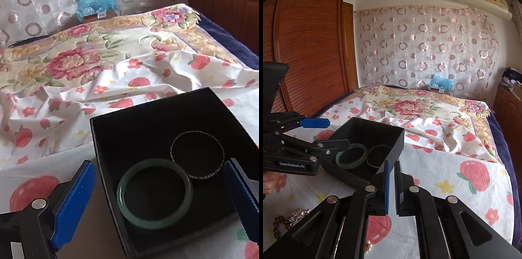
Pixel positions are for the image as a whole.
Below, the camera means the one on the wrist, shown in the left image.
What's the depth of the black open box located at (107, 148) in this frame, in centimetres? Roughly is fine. The depth is 20cm.
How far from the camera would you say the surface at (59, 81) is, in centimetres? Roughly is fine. Its depth is about 81cm.
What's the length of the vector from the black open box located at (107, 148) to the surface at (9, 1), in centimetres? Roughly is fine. About 190cm apart.
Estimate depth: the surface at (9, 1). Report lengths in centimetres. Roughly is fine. I'd estimate 131cm.
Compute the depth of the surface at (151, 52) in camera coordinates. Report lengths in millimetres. Roughly 878mm from the viewpoint.
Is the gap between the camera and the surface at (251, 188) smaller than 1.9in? No.
